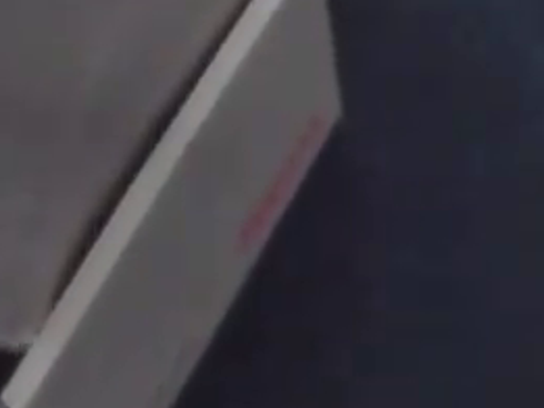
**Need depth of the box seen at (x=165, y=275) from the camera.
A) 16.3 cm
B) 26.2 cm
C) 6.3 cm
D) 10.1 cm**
B

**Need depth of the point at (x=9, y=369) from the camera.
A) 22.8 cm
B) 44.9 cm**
A

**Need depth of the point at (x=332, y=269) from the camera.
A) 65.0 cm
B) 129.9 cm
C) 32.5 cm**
C

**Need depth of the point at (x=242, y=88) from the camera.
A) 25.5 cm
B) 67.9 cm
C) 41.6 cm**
A

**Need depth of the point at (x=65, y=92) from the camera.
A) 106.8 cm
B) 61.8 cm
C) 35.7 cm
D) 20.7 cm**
D

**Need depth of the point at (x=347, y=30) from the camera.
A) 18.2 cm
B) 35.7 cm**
B

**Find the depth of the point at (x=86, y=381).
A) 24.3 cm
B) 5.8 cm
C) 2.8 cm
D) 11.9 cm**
A

